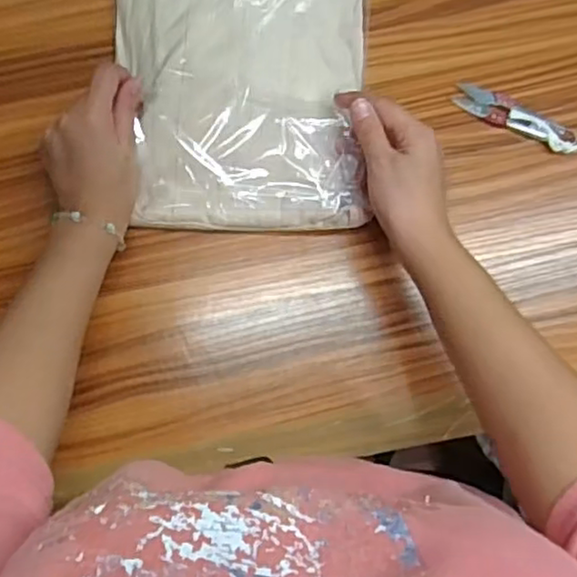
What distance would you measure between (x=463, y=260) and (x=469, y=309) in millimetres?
34

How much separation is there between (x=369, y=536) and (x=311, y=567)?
28mm

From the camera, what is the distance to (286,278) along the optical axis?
53.6 centimetres

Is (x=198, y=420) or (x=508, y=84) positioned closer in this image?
(x=198, y=420)

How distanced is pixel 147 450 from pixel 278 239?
19.7cm

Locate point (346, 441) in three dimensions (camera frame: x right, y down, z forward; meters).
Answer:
(0.045, 0.121, 0.527)

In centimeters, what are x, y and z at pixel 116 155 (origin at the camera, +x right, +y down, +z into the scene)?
(-12.6, -9.7, 46.9)

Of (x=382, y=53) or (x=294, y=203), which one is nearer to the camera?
(x=294, y=203)

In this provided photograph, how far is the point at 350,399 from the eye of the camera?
527 mm

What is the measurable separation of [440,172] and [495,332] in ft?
0.393

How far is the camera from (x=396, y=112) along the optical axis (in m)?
0.478

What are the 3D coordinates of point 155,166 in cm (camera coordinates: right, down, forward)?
(-10.5, -9.6, 51.0)

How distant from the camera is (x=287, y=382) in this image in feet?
1.712

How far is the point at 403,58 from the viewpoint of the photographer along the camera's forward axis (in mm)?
571

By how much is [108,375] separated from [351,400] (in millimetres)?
194

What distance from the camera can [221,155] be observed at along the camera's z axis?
50.6 cm

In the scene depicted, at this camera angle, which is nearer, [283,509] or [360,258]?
[283,509]

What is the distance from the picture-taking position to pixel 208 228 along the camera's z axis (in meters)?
0.520

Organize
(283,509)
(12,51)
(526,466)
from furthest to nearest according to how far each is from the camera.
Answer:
(12,51)
(526,466)
(283,509)

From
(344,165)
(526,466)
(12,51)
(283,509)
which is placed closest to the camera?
(283,509)

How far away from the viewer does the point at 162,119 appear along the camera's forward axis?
50.3 cm

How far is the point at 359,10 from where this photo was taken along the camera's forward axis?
0.557 metres

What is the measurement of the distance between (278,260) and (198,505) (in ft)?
0.974
